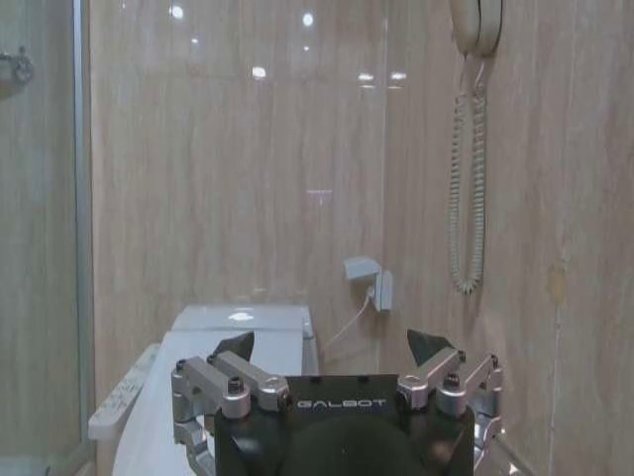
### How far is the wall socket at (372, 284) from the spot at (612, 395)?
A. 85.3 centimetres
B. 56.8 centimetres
A.

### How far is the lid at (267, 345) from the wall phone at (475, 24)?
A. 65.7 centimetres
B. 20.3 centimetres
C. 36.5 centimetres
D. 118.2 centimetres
A.

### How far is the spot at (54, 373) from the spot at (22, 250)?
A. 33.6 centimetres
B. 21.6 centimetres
A.

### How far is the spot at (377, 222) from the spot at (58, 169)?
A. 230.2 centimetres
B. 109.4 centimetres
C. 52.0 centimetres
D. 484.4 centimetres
B.

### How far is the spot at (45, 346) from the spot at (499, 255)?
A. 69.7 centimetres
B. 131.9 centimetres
B.

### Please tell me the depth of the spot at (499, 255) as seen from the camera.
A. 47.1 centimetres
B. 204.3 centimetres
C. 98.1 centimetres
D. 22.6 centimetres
A.

